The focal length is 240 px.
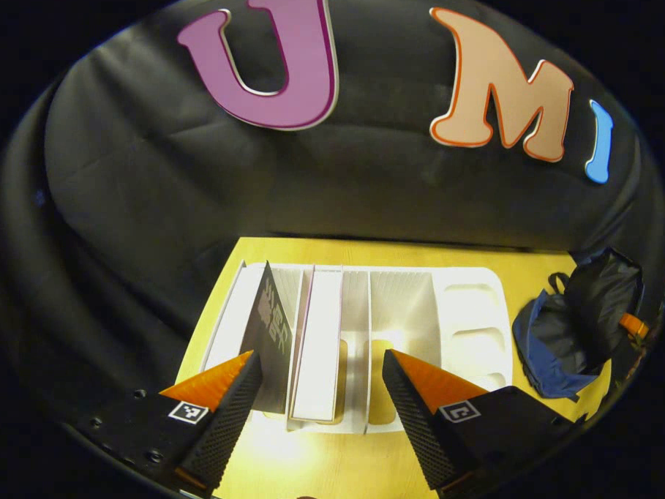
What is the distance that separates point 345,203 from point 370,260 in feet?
0.500

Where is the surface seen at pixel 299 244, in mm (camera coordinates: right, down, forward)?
(-77, -15, 544)

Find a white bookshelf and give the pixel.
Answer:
(470, 312)

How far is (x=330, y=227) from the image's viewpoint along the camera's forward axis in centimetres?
51.6

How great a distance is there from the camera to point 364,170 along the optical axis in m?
0.391

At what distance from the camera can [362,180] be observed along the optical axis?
1.335ft

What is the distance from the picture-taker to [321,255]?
518 millimetres

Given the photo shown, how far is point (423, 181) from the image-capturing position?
38.2 centimetres

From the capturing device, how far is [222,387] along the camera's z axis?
87 mm

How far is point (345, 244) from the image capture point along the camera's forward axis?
54.4 centimetres

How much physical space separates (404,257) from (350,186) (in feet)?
0.736

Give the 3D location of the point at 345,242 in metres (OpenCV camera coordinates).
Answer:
(0.031, -0.019, 0.546)

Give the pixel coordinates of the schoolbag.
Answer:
(568, 334)

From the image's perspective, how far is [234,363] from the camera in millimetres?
118

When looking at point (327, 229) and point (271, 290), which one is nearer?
point (271, 290)

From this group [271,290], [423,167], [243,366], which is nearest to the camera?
[243,366]

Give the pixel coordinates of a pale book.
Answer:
(320,347)

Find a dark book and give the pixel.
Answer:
(270, 334)

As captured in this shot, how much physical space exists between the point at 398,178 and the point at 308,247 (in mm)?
266

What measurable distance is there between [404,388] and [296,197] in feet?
1.377

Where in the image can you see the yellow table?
(331, 473)

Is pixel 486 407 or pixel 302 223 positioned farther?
pixel 302 223
